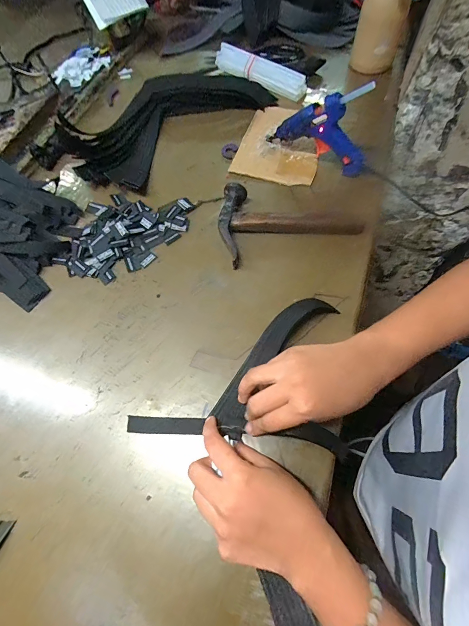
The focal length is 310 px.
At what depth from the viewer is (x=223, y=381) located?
1.111ft

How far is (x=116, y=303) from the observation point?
1.279 feet

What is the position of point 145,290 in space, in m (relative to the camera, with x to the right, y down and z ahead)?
(-0.114, -0.029, 0.395)

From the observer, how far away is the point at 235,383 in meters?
0.337

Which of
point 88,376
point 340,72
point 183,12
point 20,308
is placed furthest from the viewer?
point 183,12

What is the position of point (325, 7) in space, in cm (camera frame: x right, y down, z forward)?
(17.9, -60.2, 60.9)

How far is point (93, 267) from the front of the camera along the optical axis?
408 mm

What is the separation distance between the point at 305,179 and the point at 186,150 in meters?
0.213

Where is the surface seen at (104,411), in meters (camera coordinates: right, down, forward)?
(-0.139, 0.106, 0.331)

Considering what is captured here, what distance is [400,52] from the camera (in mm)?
598

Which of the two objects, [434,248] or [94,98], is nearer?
[94,98]

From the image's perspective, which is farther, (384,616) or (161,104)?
(161,104)

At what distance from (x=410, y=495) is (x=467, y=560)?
0.275 ft

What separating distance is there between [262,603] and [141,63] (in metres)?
0.881

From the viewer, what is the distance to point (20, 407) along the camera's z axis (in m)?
0.340

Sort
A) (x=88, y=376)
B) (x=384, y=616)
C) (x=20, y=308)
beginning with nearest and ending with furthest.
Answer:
(x=384, y=616), (x=88, y=376), (x=20, y=308)

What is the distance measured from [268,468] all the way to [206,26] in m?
0.862

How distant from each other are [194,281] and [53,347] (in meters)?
0.186

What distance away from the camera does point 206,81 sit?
526mm

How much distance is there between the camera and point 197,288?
39.5 cm

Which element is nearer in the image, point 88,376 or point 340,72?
point 88,376

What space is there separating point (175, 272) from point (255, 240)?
0.380 feet

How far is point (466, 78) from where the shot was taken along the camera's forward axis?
0.388 metres
